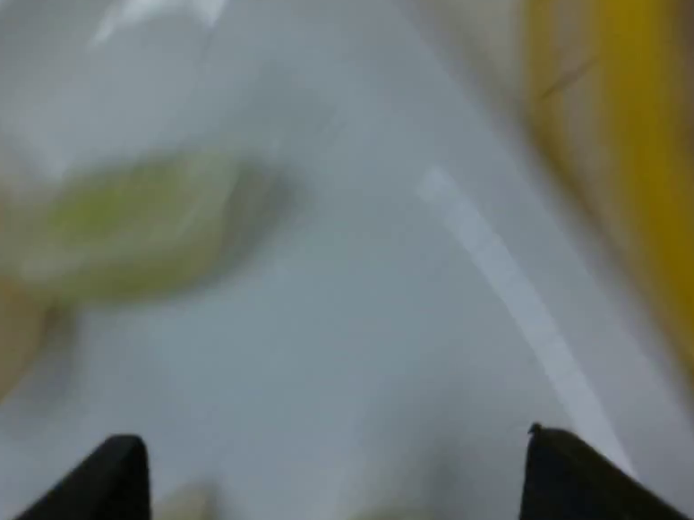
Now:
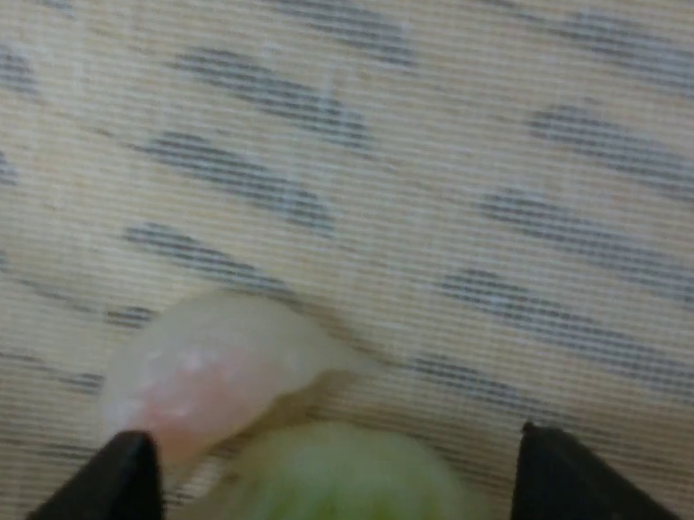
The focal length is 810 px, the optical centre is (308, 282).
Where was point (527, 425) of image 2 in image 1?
on the gripper
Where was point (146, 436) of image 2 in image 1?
on the gripper
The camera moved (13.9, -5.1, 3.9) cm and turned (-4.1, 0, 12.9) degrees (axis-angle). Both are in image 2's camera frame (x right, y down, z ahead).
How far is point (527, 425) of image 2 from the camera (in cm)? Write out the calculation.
Same point in image 1: it moves with the camera, so can't triangulate
Estimated depth ≈ 11.4 cm
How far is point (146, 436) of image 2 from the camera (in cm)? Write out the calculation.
Same point in image 1: it moves with the camera, so can't triangulate
Estimated depth ≈ 11.4 cm
